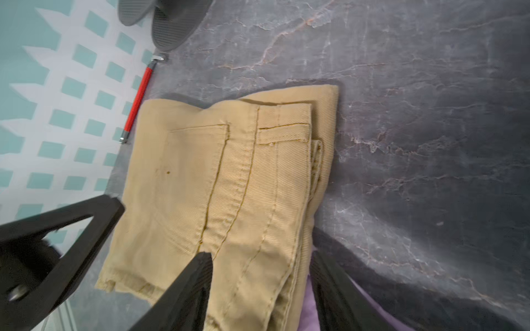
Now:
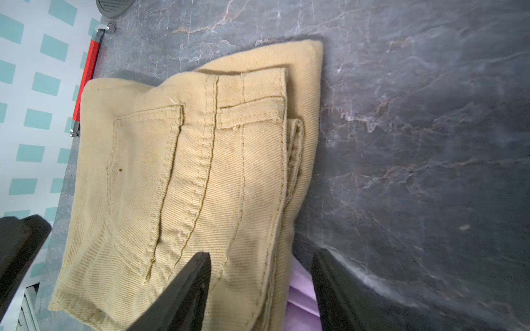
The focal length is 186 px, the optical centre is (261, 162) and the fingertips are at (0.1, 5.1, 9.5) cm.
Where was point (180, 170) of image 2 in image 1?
[225, 174]
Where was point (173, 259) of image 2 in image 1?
[220, 239]
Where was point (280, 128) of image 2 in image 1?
[306, 146]
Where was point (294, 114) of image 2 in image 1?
[316, 136]
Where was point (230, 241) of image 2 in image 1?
[265, 227]
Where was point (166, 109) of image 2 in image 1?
[215, 127]
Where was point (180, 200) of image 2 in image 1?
[225, 196]
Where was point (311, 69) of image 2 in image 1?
[330, 105]
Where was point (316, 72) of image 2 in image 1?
[333, 107]
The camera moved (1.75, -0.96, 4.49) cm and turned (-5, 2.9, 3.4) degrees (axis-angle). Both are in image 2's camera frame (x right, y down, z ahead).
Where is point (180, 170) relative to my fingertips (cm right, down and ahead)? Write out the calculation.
In image 1: (225, 174)
Lens distortion: small
Without the rotation = (225, 174) rotated by (5, -2.9, -3.4) degrees = (216, 160)
Parallax in x = 216 - 180 = 36 px
Pixels from centre = 216 - 261 = -45 px
Depth = (focal length · move right - pixels from centre · move ahead) / parallax = (186 · 1.75 - (-45) · 4.49) / 36 = (325.5 - (-202.05)) / 36 = 527.55 / 36 = 14.7 cm
Right of the camera = (x - centre x) · depth / focal length = (180 - 261) · 14.7 / 186 = -6.4 cm
Down from the camera = (y - centre y) · depth / focal length = (170 - 162) · 14.7 / 186 = 0.6 cm
From the fingertips = (right, down, depth) - fingertips = (-6.4, 0.6, 14.7) - (0.1, 5.1, 9.5) = (-6.5, -4.5, 5.2) cm
Would closing now pinch that exact spot? no
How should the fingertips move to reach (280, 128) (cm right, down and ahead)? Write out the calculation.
In image 1: (306, 146)
Lens distortion: small
Without the rotation = (306, 146) rotated by (5, -2.9, -3.4) degrees = (295, 127)
Parallax in x = 295 - 280 = 15 px
Pixels from centre = 295 - 261 = 34 px
Depth = (focal length · move right - pixels from centre · move ahead) / parallax = (186 · 1.75 - 34 · 4.49) / 15 = (325.5 - 152.66) / 15 = 172.84 / 15 = 11.5 cm
Right of the camera ≈ 1.2 cm
Down from the camera ≈ -1.9 cm
From the fingertips = (right, down, depth) - fingertips = (1.2, -1.9, 11.5) - (0.1, 5.1, 9.5) = (1.1, -7.0, 2.0) cm
Would closing now pinch that exact spot? no
